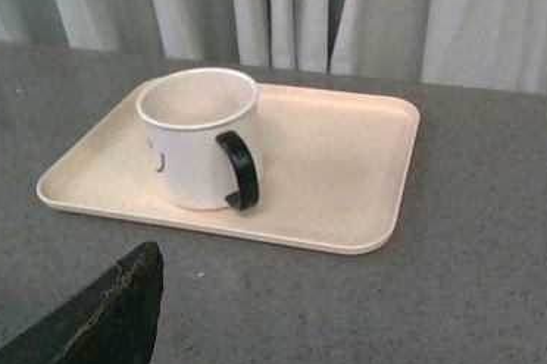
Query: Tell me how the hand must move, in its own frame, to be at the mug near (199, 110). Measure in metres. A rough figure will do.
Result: left: 0.15 m; down: 0.17 m; forward: 0.37 m
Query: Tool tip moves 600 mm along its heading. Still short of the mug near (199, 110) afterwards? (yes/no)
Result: no
